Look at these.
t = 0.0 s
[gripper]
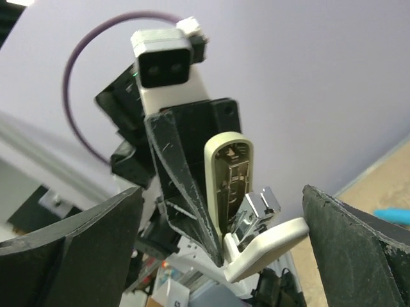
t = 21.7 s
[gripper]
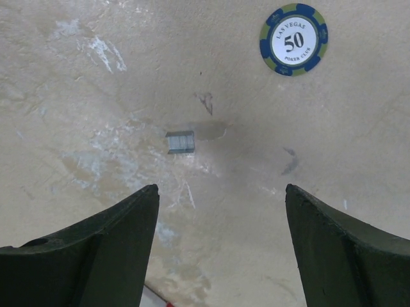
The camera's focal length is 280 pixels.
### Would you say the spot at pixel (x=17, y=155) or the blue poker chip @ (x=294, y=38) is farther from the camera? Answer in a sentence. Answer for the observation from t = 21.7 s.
From the camera's viewpoint, the farther of the spot at pixel (x=17, y=155) and the blue poker chip @ (x=294, y=38) is the spot at pixel (x=17, y=155).

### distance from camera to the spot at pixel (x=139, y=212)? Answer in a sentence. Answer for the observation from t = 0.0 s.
The distance from the camera to the spot at pixel (x=139, y=212) is 143 millimeters.

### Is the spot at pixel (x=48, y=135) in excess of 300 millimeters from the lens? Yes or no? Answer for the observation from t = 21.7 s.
No

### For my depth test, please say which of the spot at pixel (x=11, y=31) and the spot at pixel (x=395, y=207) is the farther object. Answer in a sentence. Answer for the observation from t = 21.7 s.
Of the spot at pixel (x=11, y=31) and the spot at pixel (x=395, y=207), the more remote from the camera is the spot at pixel (x=395, y=207).

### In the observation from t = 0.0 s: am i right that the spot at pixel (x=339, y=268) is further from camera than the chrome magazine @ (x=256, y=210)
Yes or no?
No

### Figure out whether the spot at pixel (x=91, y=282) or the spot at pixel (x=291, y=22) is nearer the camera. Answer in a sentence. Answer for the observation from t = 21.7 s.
Looking at the spot at pixel (x=291, y=22) and the spot at pixel (x=91, y=282), the camera sits closer to the spot at pixel (x=91, y=282).

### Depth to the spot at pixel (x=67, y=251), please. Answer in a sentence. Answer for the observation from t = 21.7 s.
From where the picture was taken, the spot at pixel (x=67, y=251) is about 66 millimeters away.

